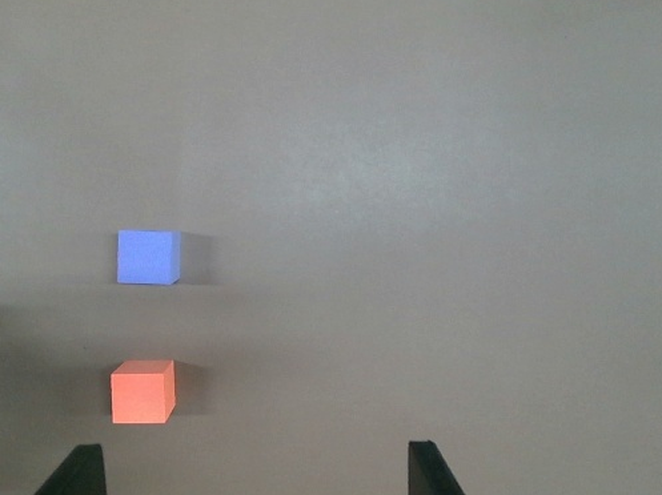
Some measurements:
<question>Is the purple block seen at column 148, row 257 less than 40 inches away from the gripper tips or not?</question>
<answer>yes</answer>
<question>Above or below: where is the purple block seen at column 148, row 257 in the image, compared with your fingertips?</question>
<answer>above</answer>
